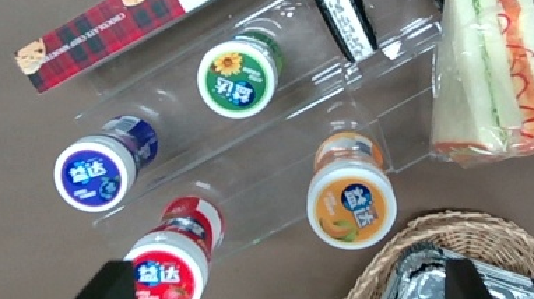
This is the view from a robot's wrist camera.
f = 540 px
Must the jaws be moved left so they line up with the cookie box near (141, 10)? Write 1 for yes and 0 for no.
1
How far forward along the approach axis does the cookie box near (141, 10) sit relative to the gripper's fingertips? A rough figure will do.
approx. 28cm
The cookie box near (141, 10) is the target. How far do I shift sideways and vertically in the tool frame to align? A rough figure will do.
left 14cm and up 7cm
